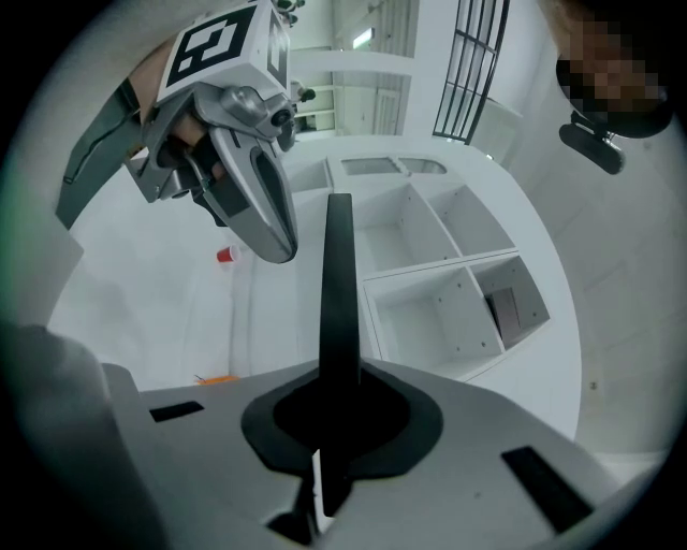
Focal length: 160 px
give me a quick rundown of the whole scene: Fisheye view from a gripper-mounted camera, with the gripper's grey body and a dark upright piece in the foreground. Behind it is a white shelving unit with open compartments, mostly empty, and a small red item sits on a white surface to the left. Another grey gripper with a marker block is at the upper left, and part of a person's blurred-out face shows at the upper right.
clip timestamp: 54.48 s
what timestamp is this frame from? 54.48 s
What's the distance from my viewpoint to the spot at (252, 197)? No need to be exact. Answer in a sentence. Measured from the camera, the spot at (252, 197) is 90 mm away.
depth of the spot at (417, 222) relative to the shelf near (440, 285), how much more
No need to be exact. Answer in a sentence. The offset in depth of the spot at (417, 222) relative to the shelf near (440, 285) is 128 mm.
what is distance between the shelf near (440, 285) and the spot at (345, 247)
No need to be exact. Answer in a sentence. In the real scene, the shelf near (440, 285) and the spot at (345, 247) are separated by 543 mm, point to point.
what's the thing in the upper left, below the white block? It's a grey mechanical gripper with a pointed jaw.
Which one is more distant from the lens: the spot at (412, 156) or the spot at (451, 145)? Answer in a sentence. In terms of distance to the camera, between the spot at (412, 156) and the spot at (451, 145) the larger belongs to the spot at (451, 145).
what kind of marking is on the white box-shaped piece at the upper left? Black and white square fiducial marker
